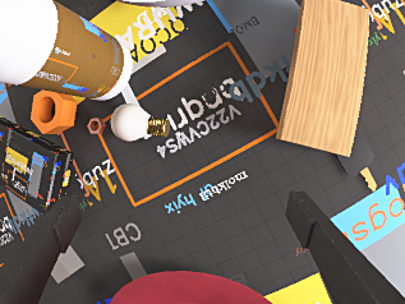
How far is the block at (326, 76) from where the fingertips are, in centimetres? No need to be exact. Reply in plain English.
Measured at the fingertips, my distance to the block at (326, 76) is 12 centimetres.
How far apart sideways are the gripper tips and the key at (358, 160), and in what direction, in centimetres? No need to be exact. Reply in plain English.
Seen from the wrist camera, the key at (358, 160) is offset from the fingertips by 13 centimetres right.
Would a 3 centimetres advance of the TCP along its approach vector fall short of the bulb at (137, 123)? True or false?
true
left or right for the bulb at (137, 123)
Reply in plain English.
The side of the gripper that the bulb at (137, 123) is on is the left.
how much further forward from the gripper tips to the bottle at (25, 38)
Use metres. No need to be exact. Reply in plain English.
Depth-wise, along the approach, the bottle at (25, 38) lies in front of the fingers by 0.02 metres.
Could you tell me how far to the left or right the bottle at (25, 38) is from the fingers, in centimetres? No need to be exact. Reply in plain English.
The lateral offset of the bottle at (25, 38) from the gripper fingertips is 8 centimetres left.
